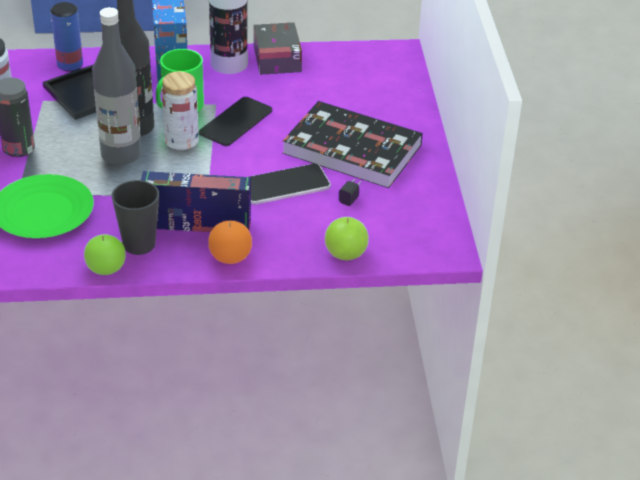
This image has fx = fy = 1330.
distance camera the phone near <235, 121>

The distance from the camera to the phone near <235, 121> is 2.56 m.

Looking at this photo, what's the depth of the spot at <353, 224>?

Looking through the camera, the spot at <353, 224> is about 2.24 m away.

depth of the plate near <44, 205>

Seen from the camera, the plate near <44, 205> lies at a depth of 2.36 m.

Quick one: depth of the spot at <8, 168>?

From the viewpoint of this photo, the spot at <8, 168> is 2.45 m away.

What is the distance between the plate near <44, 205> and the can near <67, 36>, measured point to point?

The distance from the plate near <44, 205> to the can near <67, 36> is 0.44 m.

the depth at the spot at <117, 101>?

The camera is separated from the spot at <117, 101> by 2.37 m.

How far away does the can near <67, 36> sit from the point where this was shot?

The distance between the lens and the can near <67, 36> is 2.63 m.

